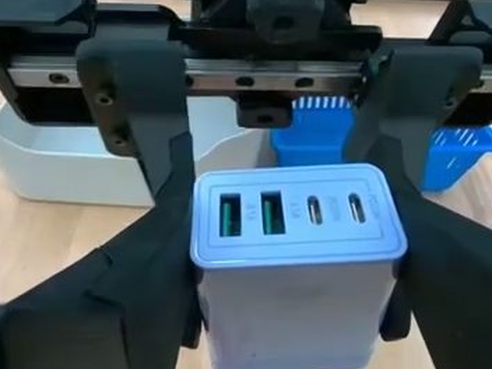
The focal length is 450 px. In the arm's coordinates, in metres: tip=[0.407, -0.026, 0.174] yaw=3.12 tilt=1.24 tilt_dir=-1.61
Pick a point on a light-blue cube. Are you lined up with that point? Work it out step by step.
Light-blue cube: at (299, 225)
Spot straight below the gripper: (290, 205)
Gap right in the picture ≈ 0.000 m
Gap up in the picture ≈ -0.013 m
Picture right, in the arm's axes = (cos(yaw), sin(yaw)) = (cos(3.12), sin(3.12)) = (-1.000, 0.022)
Picture up, in the arm's axes = (-sin(yaw), cos(yaw)) = (-0.022, -1.000)
Move = gap right · picture right + gap up · picture up = 0.000 · (-1.000, 0.022) + (-0.013) · (-0.022, -1.000) = (0.000, 0.013) m
Goal = tip + move = (0.407, -0.026) + (0.000, 0.013) = (0.407, -0.013) m
Length of the move = √(0.000² + 0.013²) = 0.013 m
Lined up (within 0.02 m)? 0.013 < 0.02, so yes
